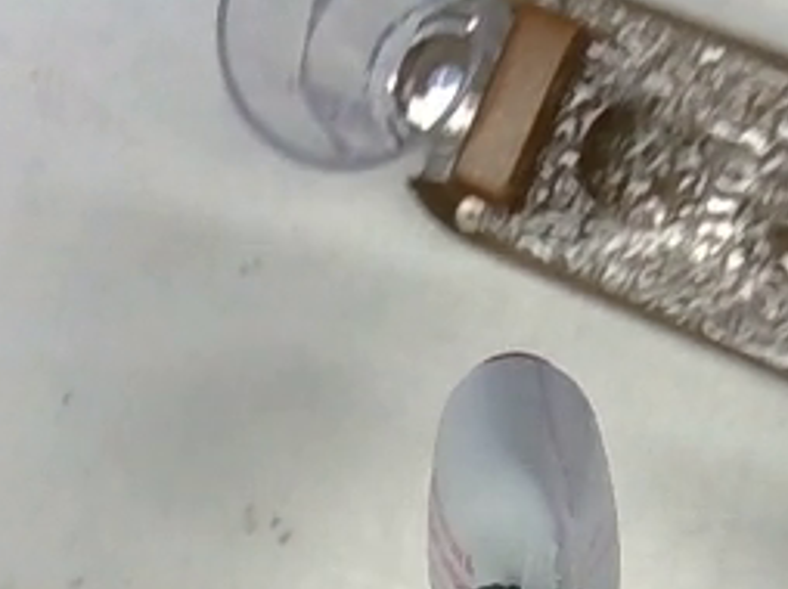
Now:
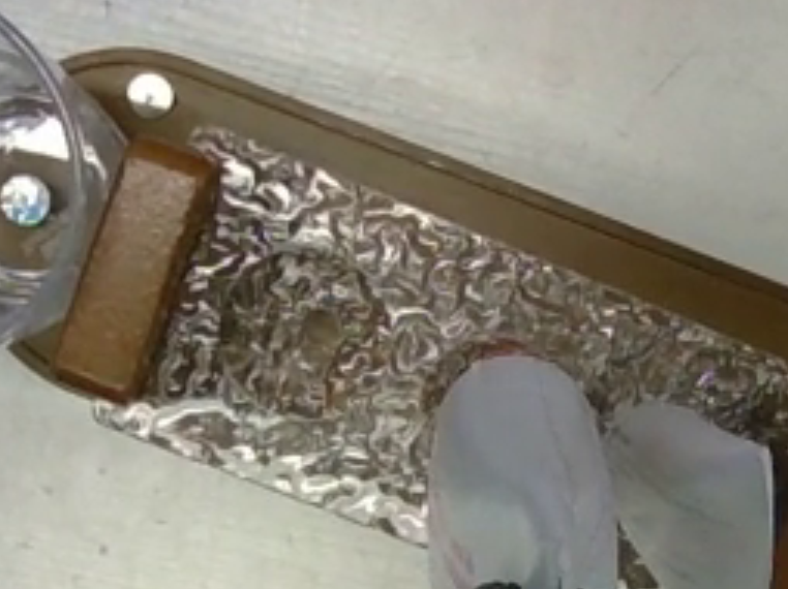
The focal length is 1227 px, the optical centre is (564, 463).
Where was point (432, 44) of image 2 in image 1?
out of view
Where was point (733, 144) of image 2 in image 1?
out of view
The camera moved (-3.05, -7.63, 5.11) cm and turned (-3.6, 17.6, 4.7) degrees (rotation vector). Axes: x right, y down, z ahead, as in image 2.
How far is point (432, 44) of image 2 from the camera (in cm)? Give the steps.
Same point in image 1: out of view, so can't triangulate
Depth ~ 36.7 cm
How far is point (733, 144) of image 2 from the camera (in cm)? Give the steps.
Same point in image 1: out of view, so can't triangulate
Depth ~ 37.9 cm
